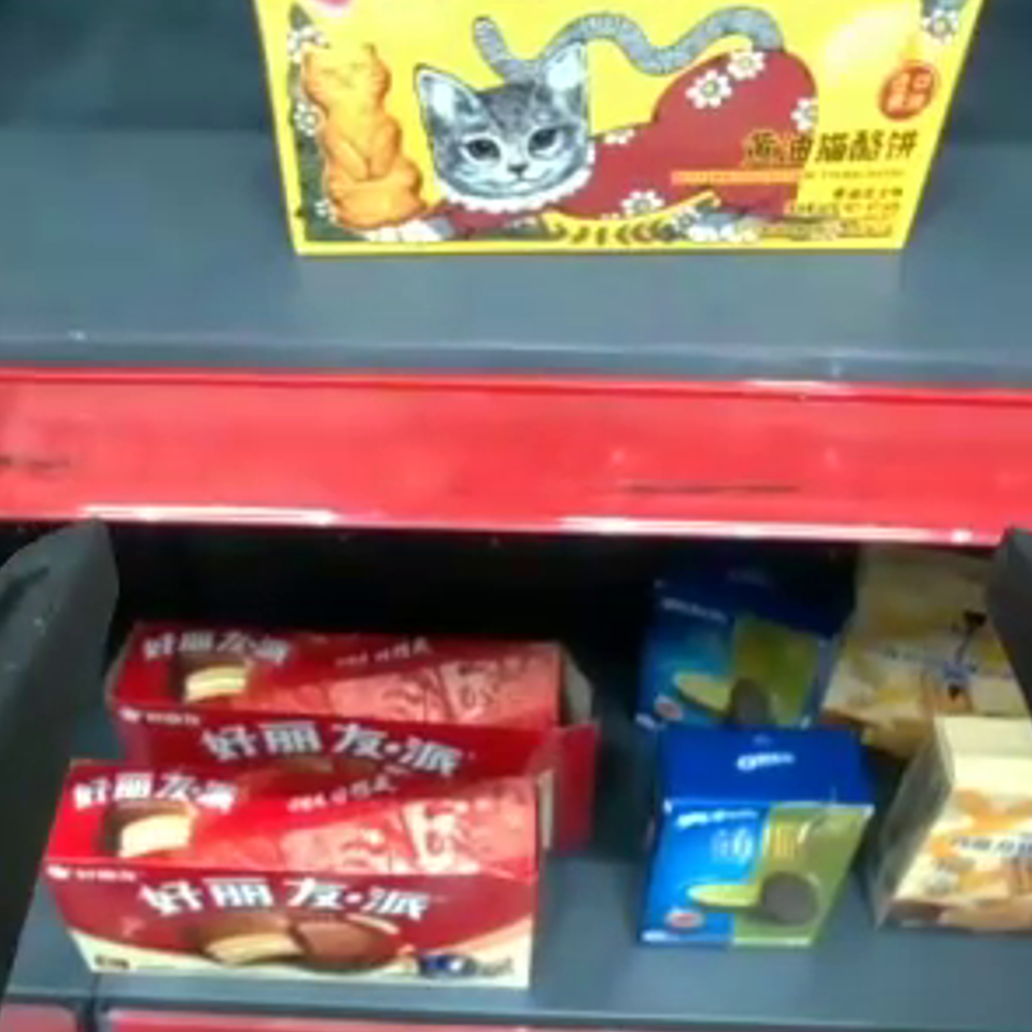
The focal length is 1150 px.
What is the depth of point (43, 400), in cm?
29.0
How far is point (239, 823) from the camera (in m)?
0.545
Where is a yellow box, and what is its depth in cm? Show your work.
Location: (526, 103)
Endpoints: (274, 108), (946, 108)
Size in pixels = 946 − 274 = 672 px
Actual size ≈ 17.3 cm
Distance = focal length × actual size ÷ size in pixels = 1150 × 17.3 ÷ 672 = 29.6 cm
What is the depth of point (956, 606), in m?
0.615
